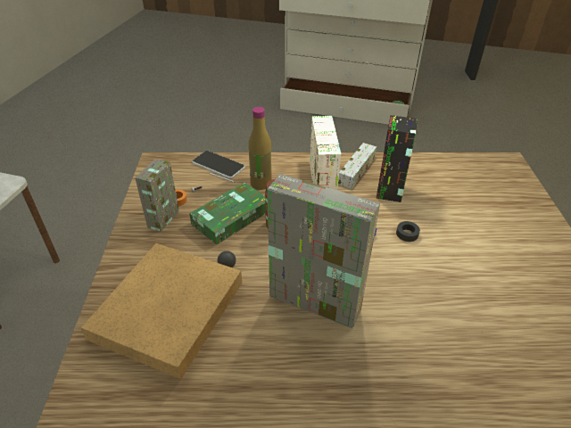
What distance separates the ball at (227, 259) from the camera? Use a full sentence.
In camera coordinates, the ball at (227, 259) has a depth of 1.07 m.
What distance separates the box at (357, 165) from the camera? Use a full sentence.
In camera coordinates, the box at (357, 165) has a depth of 1.34 m.
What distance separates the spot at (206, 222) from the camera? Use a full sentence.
In camera coordinates, the spot at (206, 222) has a depth of 1.16 m.
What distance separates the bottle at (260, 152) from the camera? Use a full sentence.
In camera coordinates, the bottle at (260, 152) has a depth of 1.24 m.
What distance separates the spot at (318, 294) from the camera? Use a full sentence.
In camera coordinates, the spot at (318, 294) has a depth of 0.96 m.
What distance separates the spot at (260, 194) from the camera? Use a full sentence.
In camera coordinates, the spot at (260, 194) has a depth of 1.24 m.
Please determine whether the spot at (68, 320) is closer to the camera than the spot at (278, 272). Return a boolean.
False
